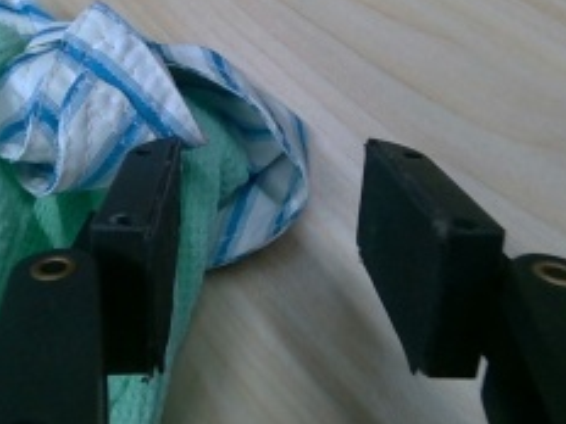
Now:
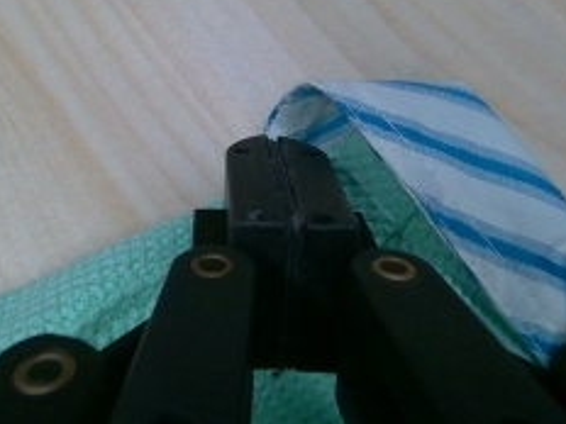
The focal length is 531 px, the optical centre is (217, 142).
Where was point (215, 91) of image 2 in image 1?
[173, 24]
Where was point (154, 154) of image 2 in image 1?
hidden
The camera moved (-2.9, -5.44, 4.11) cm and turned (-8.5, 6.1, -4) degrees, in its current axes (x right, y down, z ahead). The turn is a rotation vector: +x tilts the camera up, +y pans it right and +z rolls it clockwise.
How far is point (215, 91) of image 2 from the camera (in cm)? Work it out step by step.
Match in image 1: (173, 24)
Lens distortion: small
Corrected for the turn = (173, 24) rotated by (8.5, -6.1, 4) degrees = (124, -70)
Parallax in y = -70 - 91 = -161 px
Pixels from centre = -70 - 142 = -212 px
Depth = (focal length * move down - pixels from centre * move ahead) / parallax = (531 * (-5.44) - (-212) * 4.11) / (-161) = (-2888.64 - (-871.32)) / (-161) = -2017.32 / (-161) = 12.5 cm
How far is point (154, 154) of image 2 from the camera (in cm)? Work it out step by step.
Match in image 1: hidden, so can't triangulate
Depth by eye ~ 12.0 cm
